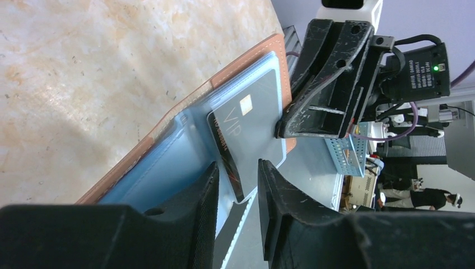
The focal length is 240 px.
Input: Should the jaws be shifted right to match up with the tan cover at (x=273, y=44)?
Output: Yep.
Input: How far is the tan cover at (x=273, y=44) from where the picture was taken? A rough figure will do.
Output: That's 6 inches.
